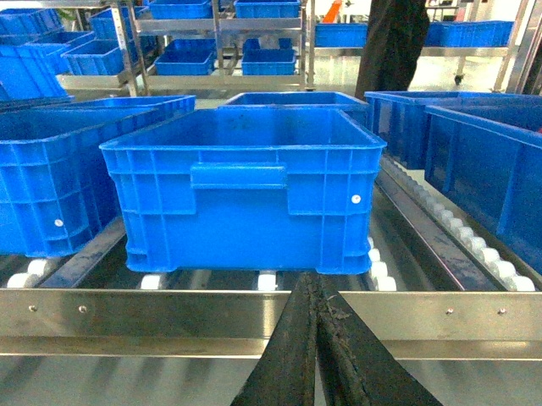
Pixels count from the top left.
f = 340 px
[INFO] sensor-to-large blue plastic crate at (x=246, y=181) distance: 36.1cm
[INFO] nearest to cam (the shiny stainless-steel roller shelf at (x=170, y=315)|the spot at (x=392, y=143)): the shiny stainless-steel roller shelf at (x=170, y=315)
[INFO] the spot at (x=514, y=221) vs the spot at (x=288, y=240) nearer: the spot at (x=288, y=240)
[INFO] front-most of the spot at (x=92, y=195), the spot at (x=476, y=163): the spot at (x=92, y=195)
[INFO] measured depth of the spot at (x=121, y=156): 37.3cm
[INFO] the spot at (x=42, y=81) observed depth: 105.7cm
